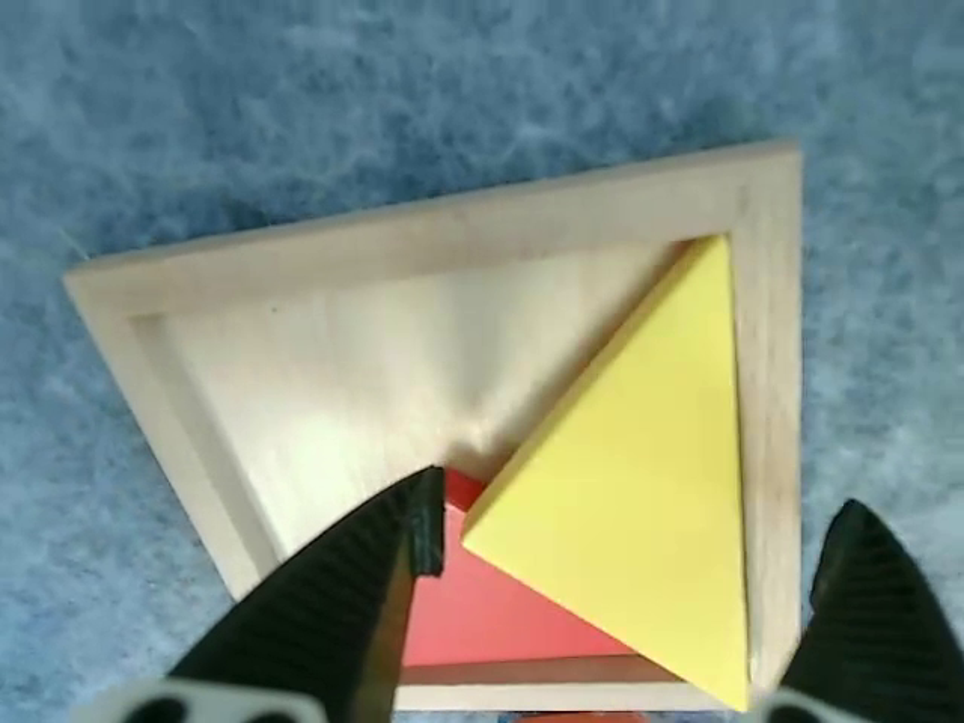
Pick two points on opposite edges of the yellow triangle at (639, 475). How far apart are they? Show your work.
Real size: about 4.4 cm
Endpoints: (493, 481), (740, 471)
Size in the image = sqrt((740 - 493)^2 + (481 - 471)^2) = 247 px
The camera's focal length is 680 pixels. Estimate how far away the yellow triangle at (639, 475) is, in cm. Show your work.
Distance from the camera = focal length * real size / size in the image = 680 * 4.4 / 247 = 12.1 cm
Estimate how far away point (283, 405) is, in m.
0.134
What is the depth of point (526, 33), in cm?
9.7
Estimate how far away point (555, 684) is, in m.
0.156
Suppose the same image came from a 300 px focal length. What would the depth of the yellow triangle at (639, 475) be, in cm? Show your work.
Distance from the camera = focal length * real size / size in the image = 300 * 4.4 / 247 = 5.3 cm
